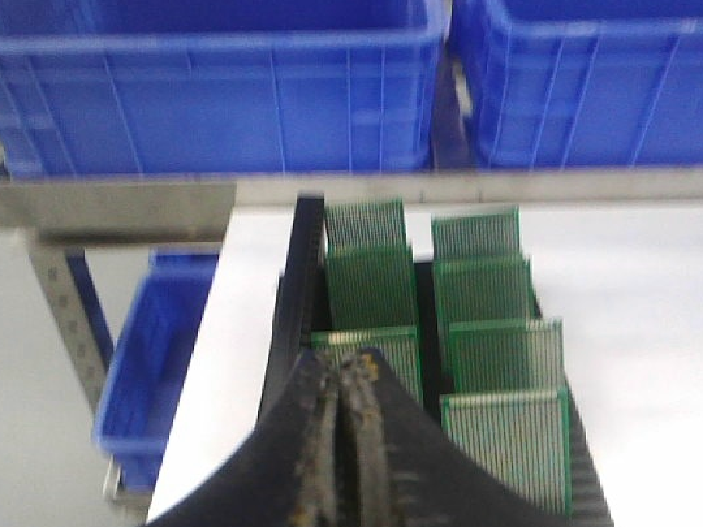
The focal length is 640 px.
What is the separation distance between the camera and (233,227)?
608mm

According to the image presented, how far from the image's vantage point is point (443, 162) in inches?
24.74

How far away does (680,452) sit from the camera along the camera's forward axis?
40.8cm

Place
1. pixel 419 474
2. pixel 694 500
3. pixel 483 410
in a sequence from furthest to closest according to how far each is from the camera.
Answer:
pixel 694 500 → pixel 483 410 → pixel 419 474

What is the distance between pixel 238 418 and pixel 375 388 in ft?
1.14

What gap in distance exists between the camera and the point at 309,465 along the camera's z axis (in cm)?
7.8

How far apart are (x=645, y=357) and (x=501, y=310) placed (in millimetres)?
138

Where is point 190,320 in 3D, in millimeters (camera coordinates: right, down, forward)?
(-282, 100, 1119)

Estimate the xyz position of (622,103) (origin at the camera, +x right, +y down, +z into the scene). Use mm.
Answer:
(238, -141, 567)

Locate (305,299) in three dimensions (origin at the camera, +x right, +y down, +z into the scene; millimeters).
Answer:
(-28, 22, 383)

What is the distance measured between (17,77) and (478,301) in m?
0.43

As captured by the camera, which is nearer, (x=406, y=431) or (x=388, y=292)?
(x=406, y=431)

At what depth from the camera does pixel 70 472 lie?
125.6 centimetres

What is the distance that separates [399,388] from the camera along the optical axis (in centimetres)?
10.2

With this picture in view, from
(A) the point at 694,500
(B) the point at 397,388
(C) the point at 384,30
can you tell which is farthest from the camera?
(C) the point at 384,30

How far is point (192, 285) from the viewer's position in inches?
42.10

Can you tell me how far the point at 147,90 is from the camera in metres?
0.55

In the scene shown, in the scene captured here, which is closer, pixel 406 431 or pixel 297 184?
pixel 406 431

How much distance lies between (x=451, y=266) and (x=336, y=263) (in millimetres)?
78

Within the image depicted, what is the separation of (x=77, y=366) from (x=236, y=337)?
57.5 centimetres

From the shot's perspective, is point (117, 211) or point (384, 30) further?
point (384, 30)

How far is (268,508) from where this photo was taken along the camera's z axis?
0.07 m

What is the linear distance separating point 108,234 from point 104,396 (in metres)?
0.32
